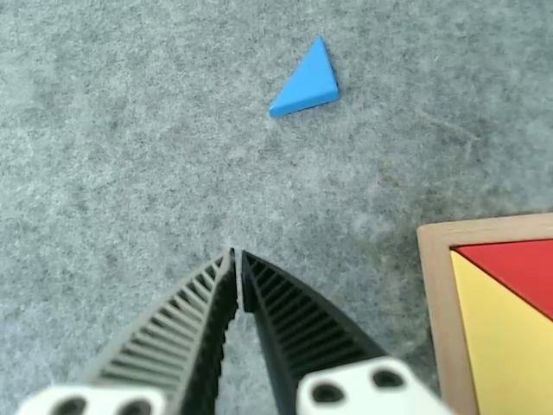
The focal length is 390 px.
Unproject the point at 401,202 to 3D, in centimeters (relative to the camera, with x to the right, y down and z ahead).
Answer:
(5.3, -0.3, 16.4)

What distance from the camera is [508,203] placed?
0.511ft

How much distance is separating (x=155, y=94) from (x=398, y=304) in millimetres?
154

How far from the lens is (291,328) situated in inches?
3.68

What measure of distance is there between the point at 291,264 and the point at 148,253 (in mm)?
67

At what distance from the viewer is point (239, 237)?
17.4 centimetres

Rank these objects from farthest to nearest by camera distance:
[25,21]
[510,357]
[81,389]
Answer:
[25,21], [510,357], [81,389]

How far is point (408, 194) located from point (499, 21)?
88mm

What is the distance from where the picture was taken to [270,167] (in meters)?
0.179

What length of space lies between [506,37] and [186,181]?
0.514 feet

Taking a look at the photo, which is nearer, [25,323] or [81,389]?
[81,389]

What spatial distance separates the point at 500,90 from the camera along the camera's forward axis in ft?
0.542

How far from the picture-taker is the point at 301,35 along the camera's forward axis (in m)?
0.191

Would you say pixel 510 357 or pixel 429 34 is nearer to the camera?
pixel 510 357

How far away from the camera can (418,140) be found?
168mm

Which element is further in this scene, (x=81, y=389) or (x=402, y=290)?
(x=402, y=290)

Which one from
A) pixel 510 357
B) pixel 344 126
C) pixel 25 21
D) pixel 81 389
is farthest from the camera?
pixel 25 21

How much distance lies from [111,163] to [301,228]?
102 millimetres

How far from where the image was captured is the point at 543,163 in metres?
0.156

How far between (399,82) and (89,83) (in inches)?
6.26

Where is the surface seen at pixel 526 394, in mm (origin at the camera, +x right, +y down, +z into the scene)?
(87, 64, 134)

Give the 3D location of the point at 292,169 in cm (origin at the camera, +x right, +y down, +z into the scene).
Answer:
(0.8, -1.8, 17.6)

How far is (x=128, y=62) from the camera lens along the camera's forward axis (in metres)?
0.207
